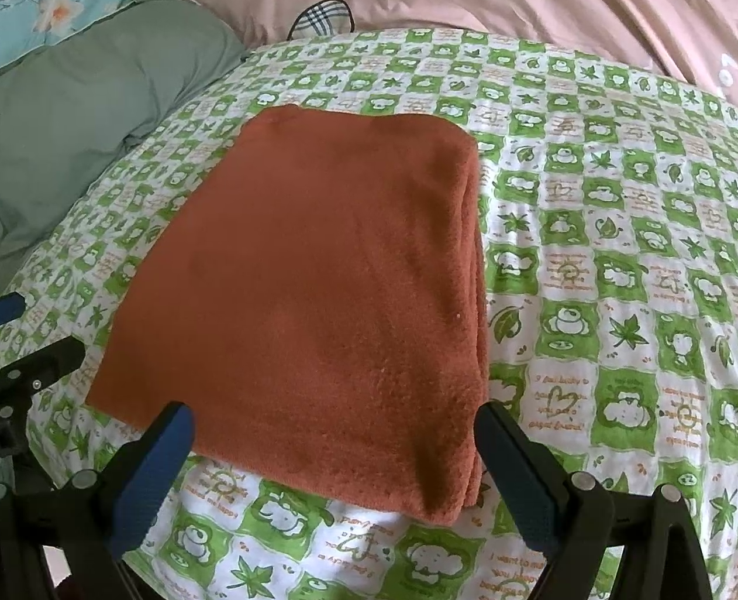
Depth order question: does the spot at pixel (317, 372) come after the spot at pixel (106, 477) going away from the camera? Yes or no?
Answer:
Yes.
how much further is the spot at pixel (374, 63) than the spot at pixel (363, 586) from the cam
Answer:
Approx. 27.2 cm.
Could you estimate how far the spot at pixel (222, 525) is from the camera?
Answer:
Approx. 14.9 cm.
Depth estimate for the spot at pixel (441, 379), please.
Answer:
Approx. 15.5 cm.
How far away from the viewer does the spot at pixel (298, 284) sit?
Answer:
Approx. 19.2 cm.
